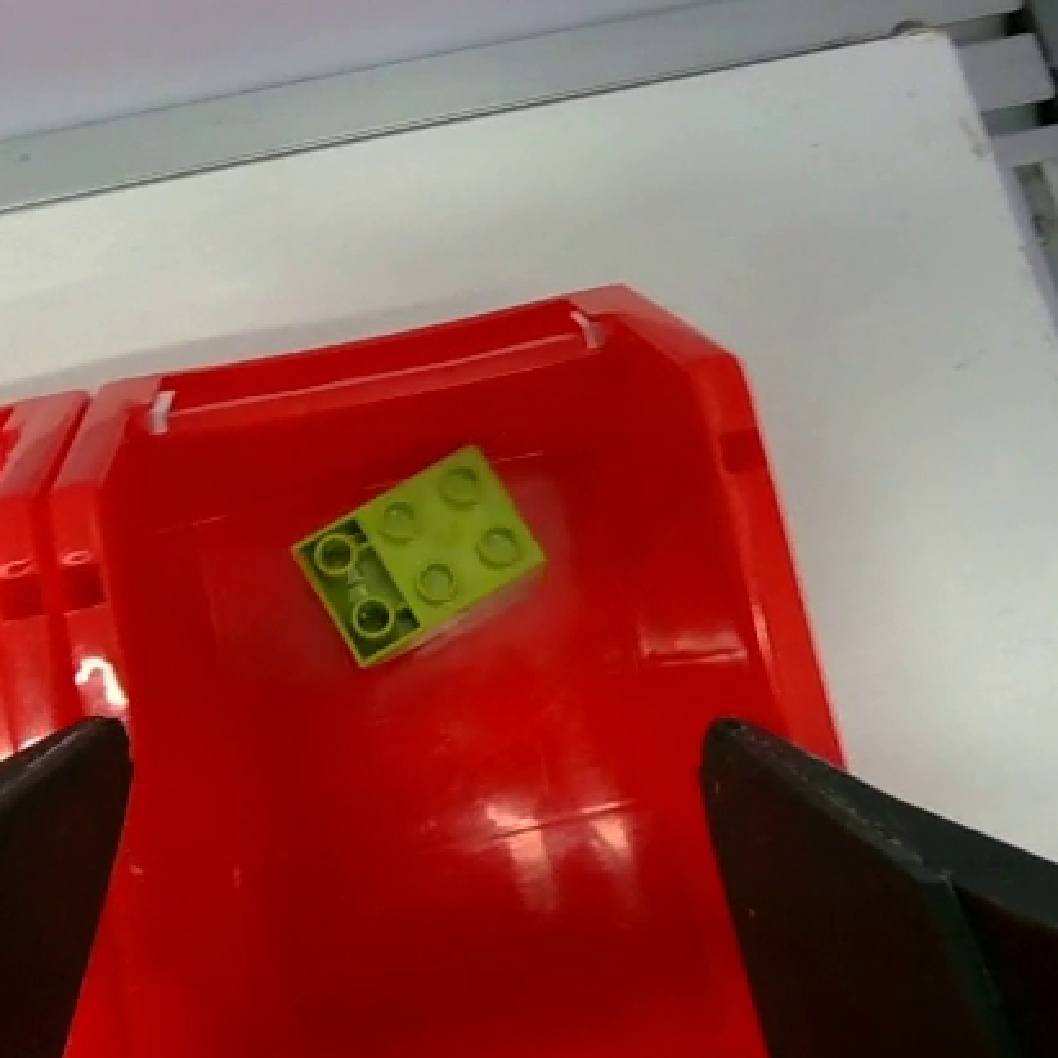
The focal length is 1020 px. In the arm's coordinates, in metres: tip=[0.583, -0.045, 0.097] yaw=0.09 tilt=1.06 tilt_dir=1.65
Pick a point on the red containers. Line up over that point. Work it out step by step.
Red containers: pixel (727, 529)
Going straight down, the gripper lands at: (409, 765)
Gap right in the image ≈ 0.053 m
Gap up in the image ≈ 0.036 m
Image right, in the arm's axes = (cos(yaw), sin(yaw)) = (cos(0.09), sin(0.09)) = (0.996, 0.090)
Image up, in the arm's axes = (-sin(yaw), cos(yaw)) = (-0.090, 0.996)
Move = gap right · image right + gap up · image up = 0.053 · (0.996, 0.090) + 0.036 · (-0.090, 0.996) = (0.050, 0.041) m
New position = tip + move = (0.583, -0.045) + (0.050, 0.041) = (0.633, -0.004) m
Length of the move = √(0.050² + 0.041²) = 0.065 m
Lined up before the move (within 0.02 m)? 0.065 ≥ 0.02, so no
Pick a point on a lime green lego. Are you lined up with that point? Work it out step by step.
Lime green lego: pixel (418, 552)
Going straight down, the gripper lands at: (409, 765)
Gap right in the image ≈ 0.002 m
Gap up in the image ≈ 0.045 m
Image right, in the arm's axes = (cos(yaw), sin(yaw)) = (cos(0.09), sin(0.09)) = (0.996, 0.090)
Image up, in the arm's axes = (-sin(yaw), cos(yaw)) = (-0.090, 0.996)
Move = gap right · image right + gap up · image up = 0.002 · (0.996, 0.090) + 0.045 · (-0.090, 0.996) = (-0.002, 0.045) m
New position = tip + move = (0.583, -0.045) + (-0.002, 0.045) = (0.581, 0.000) m
Length of the move = √((-0.002)² + 0.045²) = 0.045 m
Lined up (within 0.02 m)? 0.045 ≥ 0.02, so no
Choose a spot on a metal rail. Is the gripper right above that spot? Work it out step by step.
Metal rail: pixel (366, 101)
Going straight down, the gripper lands at: (409, 765)
Gap right in the image ≈ -0.011 m
Gap up in the image ≈ 0.180 m
Image right, in the arm's axes = (cos(yaw), sin(yaw)) = (cos(0.09), sin(0.09)) = (0.996, 0.090)
Image up, in the arm's axes = (-sin(yaw), cos(yaw)) = (-0.090, 0.996)
Move = gap right · image right + gap up · image up = -0.011 · (0.996, 0.090) + 0.180 · (-0.090, 0.996) = (-0.027, 0.178) m
New position = tip + move = (0.583, -0.045) + (-0.027, 0.178) = (0.556, 0.133) m
Length of the move = √((-0.027)² + 0.178²) = 0.180 m
Lined up (within 0.02 m)? 0.180 ≥ 0.02, so no
